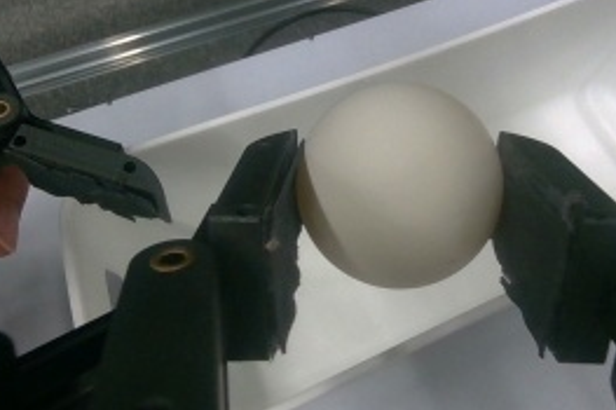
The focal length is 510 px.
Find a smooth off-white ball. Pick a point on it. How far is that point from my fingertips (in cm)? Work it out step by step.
Where the fingertips would meet: at (385, 186), depth ≈ 11.2 cm
Smooth off-white ball: at (401, 195), depth ≈ 8.8 cm
Forward = object depth - fingertip depth = 8.8 - 11.2 = -2.4 cm
Right of the fingertips ≈ 0.1 cm
Down from the fingertips ≈ 0.0 cm
Straight-line distance = √(forward² + right² + down²) = √((-2.4)² + 0.1² + 0.0²) = 2.4 cm
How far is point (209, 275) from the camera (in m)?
0.068
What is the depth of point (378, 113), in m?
0.093
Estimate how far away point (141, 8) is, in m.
1.155
